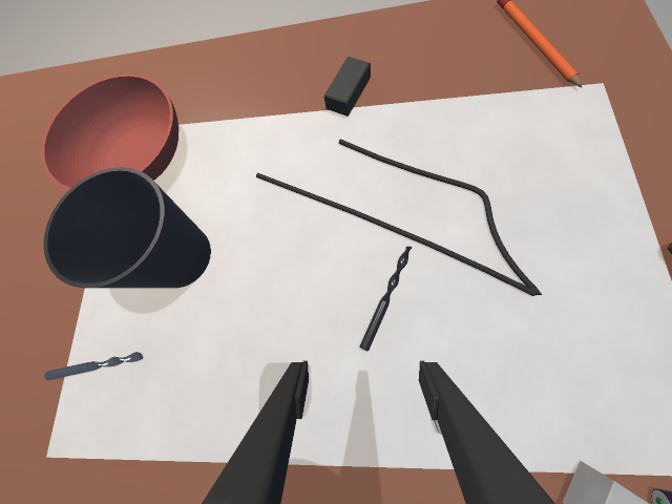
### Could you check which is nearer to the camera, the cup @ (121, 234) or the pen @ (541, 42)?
Pretty sure it's the cup.

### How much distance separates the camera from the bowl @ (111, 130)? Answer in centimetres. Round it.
I'd say 33 centimeters.

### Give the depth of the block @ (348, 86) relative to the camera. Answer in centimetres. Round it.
29 centimeters or so.

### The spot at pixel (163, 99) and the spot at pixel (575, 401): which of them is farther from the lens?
I think the spot at pixel (163, 99).

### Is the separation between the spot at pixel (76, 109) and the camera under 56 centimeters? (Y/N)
Y

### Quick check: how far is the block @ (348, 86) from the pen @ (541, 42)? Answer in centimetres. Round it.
21 centimeters

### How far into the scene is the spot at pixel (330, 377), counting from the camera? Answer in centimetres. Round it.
Around 24 centimeters.

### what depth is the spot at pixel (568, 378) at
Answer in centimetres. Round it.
About 22 centimeters from the camera.

